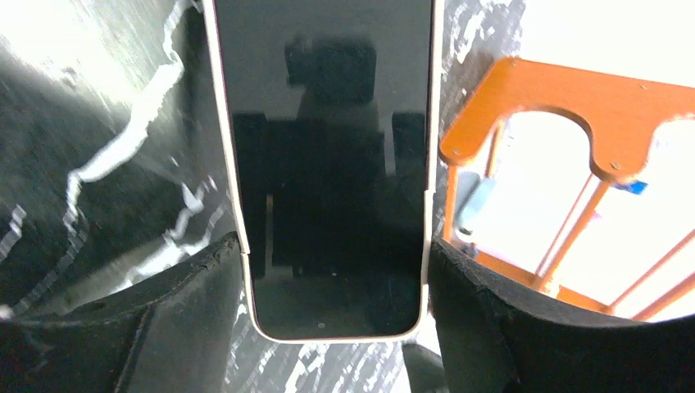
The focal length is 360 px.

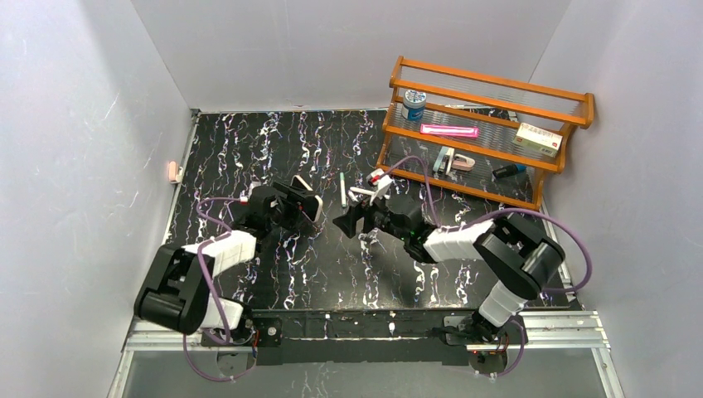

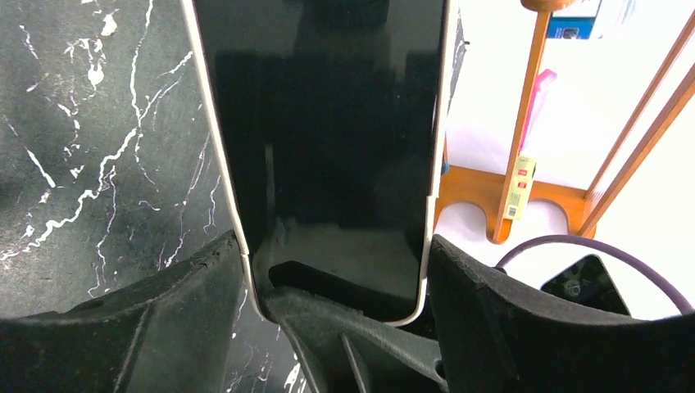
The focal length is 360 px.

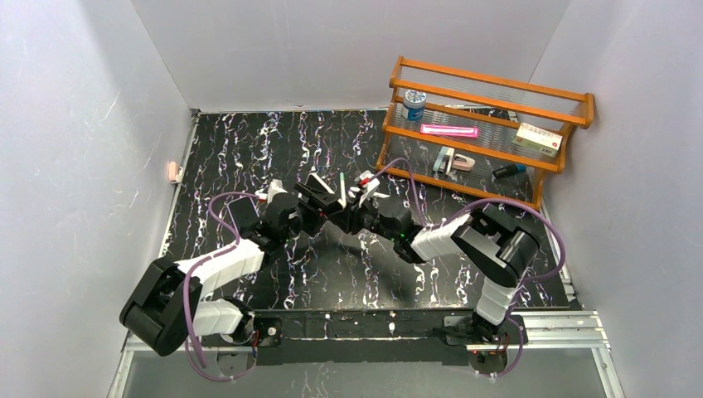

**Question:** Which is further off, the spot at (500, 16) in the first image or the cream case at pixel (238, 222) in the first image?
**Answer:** spot at (500, 16) in the first image

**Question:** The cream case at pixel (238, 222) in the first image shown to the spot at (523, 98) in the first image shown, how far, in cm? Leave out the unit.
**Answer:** 37.3

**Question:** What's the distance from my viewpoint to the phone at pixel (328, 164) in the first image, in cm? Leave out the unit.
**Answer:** 12.2

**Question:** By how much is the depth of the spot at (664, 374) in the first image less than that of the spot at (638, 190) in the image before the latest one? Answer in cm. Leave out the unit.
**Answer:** 59.1

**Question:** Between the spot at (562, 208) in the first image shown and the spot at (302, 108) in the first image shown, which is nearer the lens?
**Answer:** spot at (302, 108) in the first image shown

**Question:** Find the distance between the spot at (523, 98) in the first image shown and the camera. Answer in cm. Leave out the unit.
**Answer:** 38.9

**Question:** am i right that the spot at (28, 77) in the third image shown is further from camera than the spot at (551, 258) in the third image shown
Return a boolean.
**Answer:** False

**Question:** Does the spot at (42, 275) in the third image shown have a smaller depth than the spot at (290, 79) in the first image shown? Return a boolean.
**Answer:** False

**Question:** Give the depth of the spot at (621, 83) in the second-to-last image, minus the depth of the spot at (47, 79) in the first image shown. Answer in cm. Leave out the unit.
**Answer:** 59.0

